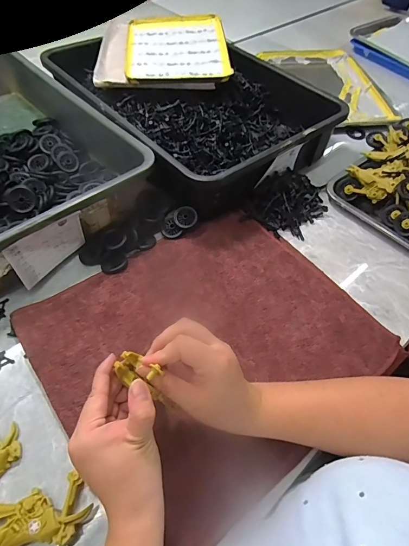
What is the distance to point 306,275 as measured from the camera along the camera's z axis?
0.518 metres

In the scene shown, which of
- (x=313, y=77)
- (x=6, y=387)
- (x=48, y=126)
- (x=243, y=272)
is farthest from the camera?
(x=313, y=77)

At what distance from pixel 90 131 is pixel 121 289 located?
31.5cm

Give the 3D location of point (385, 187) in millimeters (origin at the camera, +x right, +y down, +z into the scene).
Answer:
(296, -140, 578)

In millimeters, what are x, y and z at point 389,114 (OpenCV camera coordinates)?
(410, -351, 786)

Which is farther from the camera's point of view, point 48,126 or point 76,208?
point 48,126

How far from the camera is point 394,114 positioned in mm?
785

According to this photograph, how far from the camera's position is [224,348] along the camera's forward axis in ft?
1.034

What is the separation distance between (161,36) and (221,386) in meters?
0.767

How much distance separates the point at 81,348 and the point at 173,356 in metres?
0.178

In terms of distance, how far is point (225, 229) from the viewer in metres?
0.562

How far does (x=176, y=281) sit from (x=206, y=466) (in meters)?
0.232

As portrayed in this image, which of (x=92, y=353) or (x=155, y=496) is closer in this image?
(x=155, y=496)

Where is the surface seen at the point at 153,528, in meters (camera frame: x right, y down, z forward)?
(-0.040, 0.198, 0.274)

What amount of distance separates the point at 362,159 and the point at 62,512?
2.326 ft

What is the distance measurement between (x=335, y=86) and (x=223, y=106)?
0.385m

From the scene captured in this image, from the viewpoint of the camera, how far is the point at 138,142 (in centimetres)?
53.1

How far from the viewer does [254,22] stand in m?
1.781

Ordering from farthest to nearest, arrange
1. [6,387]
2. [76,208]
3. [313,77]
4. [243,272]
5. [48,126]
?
1. [313,77]
2. [48,126]
3. [243,272]
4. [76,208]
5. [6,387]

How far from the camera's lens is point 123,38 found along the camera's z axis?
743mm

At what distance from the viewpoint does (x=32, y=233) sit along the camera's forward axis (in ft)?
1.441

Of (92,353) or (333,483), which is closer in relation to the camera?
(333,483)

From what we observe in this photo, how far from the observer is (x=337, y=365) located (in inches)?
17.15
